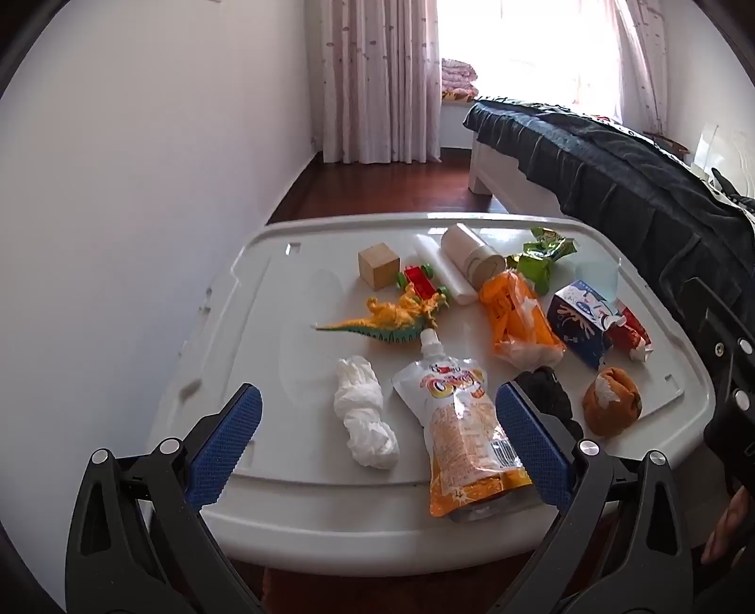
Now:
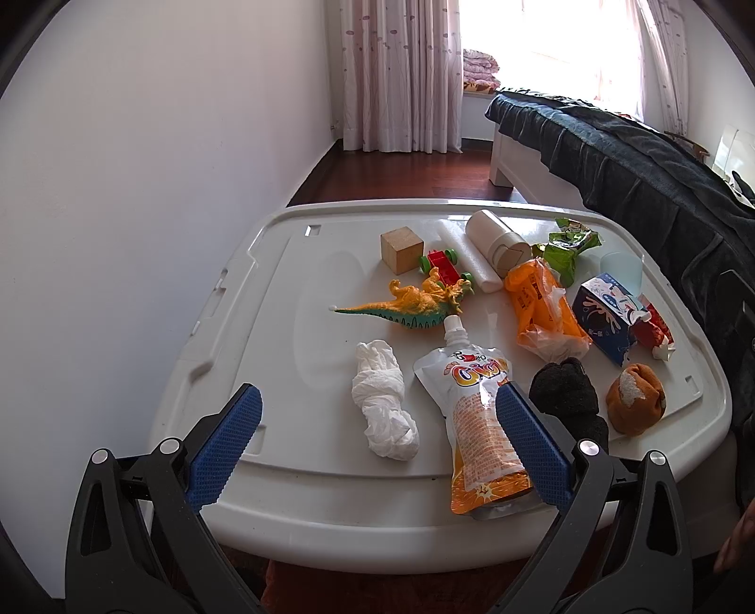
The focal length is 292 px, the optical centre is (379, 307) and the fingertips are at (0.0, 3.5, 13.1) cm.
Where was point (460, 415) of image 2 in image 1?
[435, 425]
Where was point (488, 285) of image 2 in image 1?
[463, 298]
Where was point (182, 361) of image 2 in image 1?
[172, 380]
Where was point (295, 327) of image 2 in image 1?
[278, 345]
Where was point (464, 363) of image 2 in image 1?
[439, 376]
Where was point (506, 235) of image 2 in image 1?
[480, 249]
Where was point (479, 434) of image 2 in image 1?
[453, 442]
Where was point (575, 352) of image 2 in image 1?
[548, 359]
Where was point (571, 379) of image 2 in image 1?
[542, 387]
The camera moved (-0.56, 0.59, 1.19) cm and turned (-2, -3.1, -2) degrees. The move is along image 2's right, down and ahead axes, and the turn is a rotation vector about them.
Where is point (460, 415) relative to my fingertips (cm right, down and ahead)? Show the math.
Match in image 1: (435, 425)
Lens distortion: too large to triangulate
Depth by eye ≈ 16.1 cm
Right of the camera ≈ 4.8 cm
Down from the camera ≈ 6.5 cm
From the fingertips = (right, down, depth) - fingertips = (4.8, 6.5, 16.1) - (0.0, 3.5, 13.1) = (4.8, 3.0, 3.0) cm
Would closing now pinch that exact spot? no
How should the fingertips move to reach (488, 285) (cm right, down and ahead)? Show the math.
Match in image 1: (463, 298)
Lens distortion: small
With the camera's turn undone = (463, 298) rotated by (2, 3.1, 2) degrees = (481, 291)
Parallax in x = 481 - 488 = -7 px, too small to triangulate
Depth by eye ≈ 28.2 cm
Right of the camera ≈ 11.0 cm
Down from the camera ≈ -2.2 cm
From the fingertips = (right, down, depth) - fingertips = (11.0, -2.2, 28.2) - (0.0, 3.5, 13.1) = (11.0, -5.7, 15.1) cm
Would closing now pinch that exact spot? no
